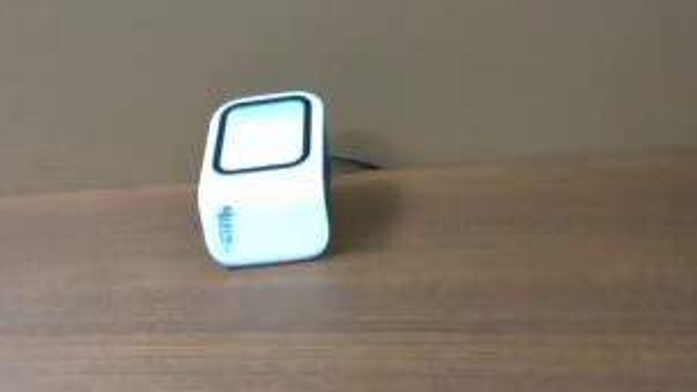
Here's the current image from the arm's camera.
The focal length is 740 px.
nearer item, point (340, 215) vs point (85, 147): Point (340, 215)
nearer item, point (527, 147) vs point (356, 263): Point (356, 263)
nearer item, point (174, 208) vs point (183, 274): Point (183, 274)
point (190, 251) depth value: 56.2 cm
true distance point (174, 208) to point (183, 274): 11.9 cm
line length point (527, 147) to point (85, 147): 40.1 cm
